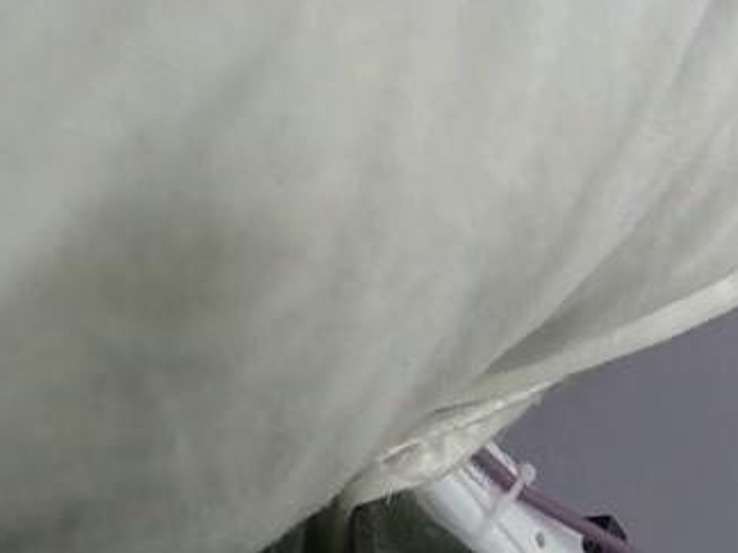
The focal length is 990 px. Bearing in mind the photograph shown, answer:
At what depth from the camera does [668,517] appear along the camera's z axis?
78.2cm

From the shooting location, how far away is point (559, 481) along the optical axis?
2.654 feet

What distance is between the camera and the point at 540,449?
813mm

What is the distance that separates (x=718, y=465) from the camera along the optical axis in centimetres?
76.4

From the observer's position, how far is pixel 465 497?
40.7 centimetres

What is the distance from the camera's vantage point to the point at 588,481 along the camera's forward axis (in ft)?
2.629

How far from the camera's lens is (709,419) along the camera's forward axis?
762 millimetres
